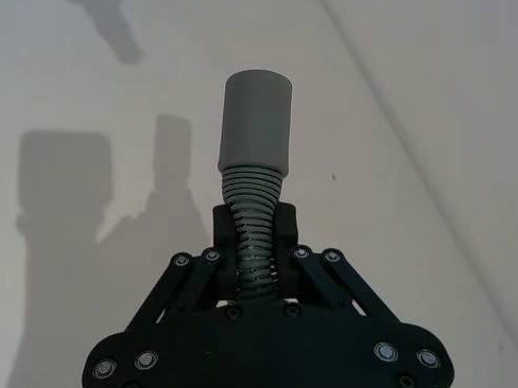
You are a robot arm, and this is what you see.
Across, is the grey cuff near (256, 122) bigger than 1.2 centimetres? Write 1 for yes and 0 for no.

1

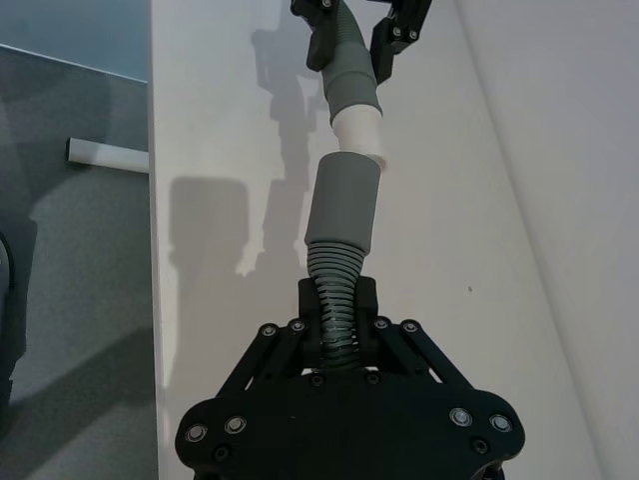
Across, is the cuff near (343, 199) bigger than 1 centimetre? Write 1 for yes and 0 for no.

1

